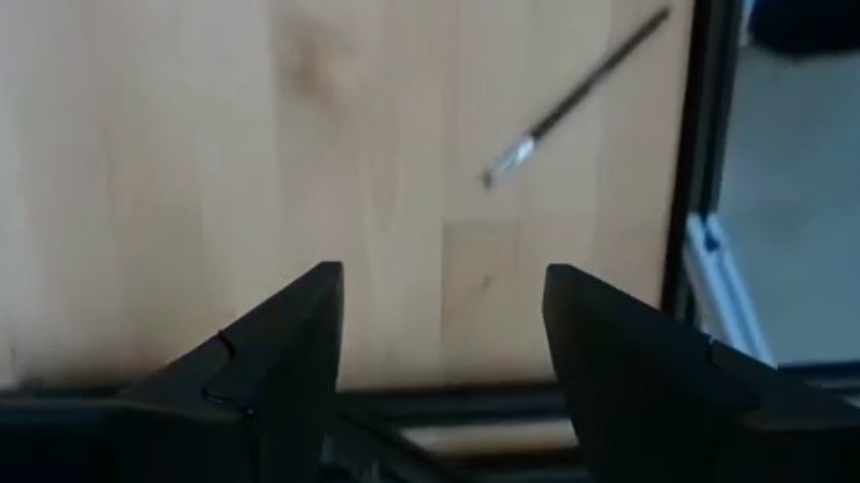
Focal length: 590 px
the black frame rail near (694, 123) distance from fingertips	30 cm
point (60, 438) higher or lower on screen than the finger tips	lower
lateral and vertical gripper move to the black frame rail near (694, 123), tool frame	right: 17 cm and down: 3 cm
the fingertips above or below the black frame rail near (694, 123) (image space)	below
